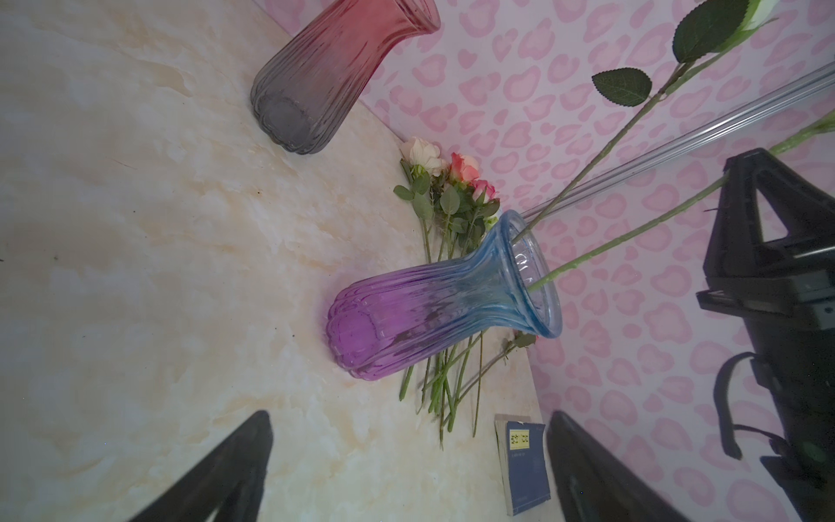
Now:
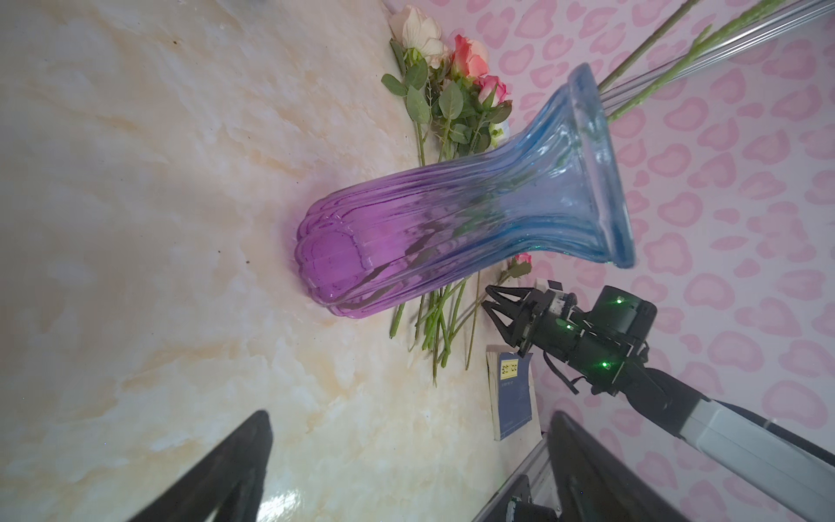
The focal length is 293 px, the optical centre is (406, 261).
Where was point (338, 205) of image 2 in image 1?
[358, 293]
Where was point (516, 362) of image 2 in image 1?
[526, 432]
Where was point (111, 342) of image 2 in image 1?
[209, 391]
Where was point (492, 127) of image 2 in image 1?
[485, 218]
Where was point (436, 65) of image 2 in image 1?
[437, 174]
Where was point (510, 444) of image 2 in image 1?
[525, 520]
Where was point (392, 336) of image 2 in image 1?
[401, 398]
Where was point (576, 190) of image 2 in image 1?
[504, 287]
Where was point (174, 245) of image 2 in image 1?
[249, 324]
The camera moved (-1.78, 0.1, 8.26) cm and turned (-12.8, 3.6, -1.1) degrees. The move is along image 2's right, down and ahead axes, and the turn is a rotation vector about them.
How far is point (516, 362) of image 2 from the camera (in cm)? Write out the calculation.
Match in image 1: (526, 432)
Lens distortion: small, but non-square pixels can throw off triangulation
Depth by eye ≈ 57.0 cm
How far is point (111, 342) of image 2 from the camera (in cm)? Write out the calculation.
Match in image 1: (209, 391)
Lens distortion: small
Without the rotation = (209, 391) rotated by (12.8, -3.6, 1.1) degrees = (194, 319)
Shift in x = 194 − 111 = 83 px
Pixels from centre = 194 − 406 = -212 px
Depth = (focal length × move right − pixels from centre × move ahead) ÷ shift = (293 × (-1.78) − (-212) × 8.26) ÷ 83 = (-521.54 − (-1751.12)) ÷ 83 = 1229.58 ÷ 83 = 14.8 cm
